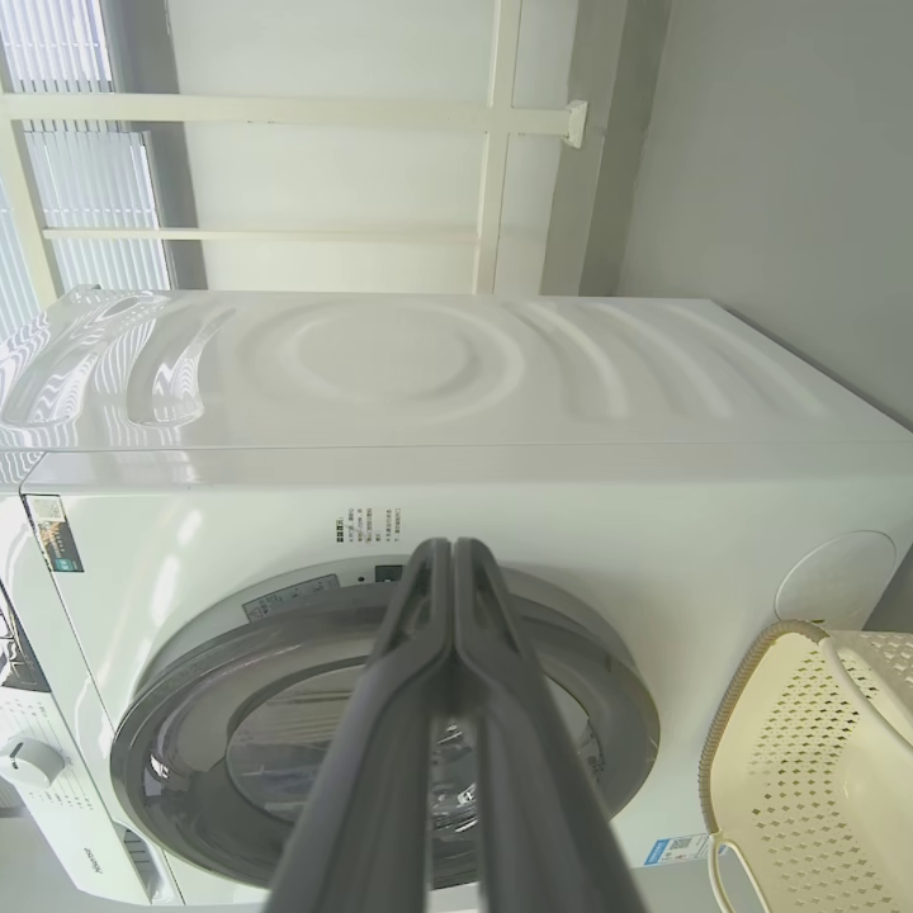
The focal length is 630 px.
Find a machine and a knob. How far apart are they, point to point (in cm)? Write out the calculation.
Machine: at (151, 505), depth ≈ 42.6 cm
Knob: at (27, 762), depth ≈ 59.9 cm
Offset across the image ≈ 32.3 cm
Depth offset = 59.9 − 42.6 = 17.3 cm
Distance = √(offset across the image² + depth offset²) = √(32.3² + 17.3²) = 36.6 cm
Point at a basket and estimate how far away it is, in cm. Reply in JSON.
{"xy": [895, 790], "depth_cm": 57.6}
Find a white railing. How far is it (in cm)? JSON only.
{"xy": [495, 118], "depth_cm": 115.7}
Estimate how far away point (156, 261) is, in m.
1.335
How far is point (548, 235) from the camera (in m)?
1.365
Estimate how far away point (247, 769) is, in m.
0.599
